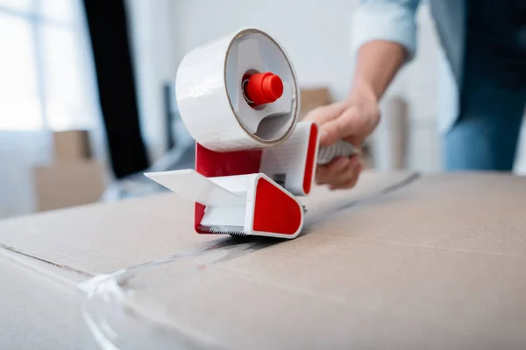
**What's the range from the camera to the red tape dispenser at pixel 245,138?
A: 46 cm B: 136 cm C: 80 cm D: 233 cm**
A

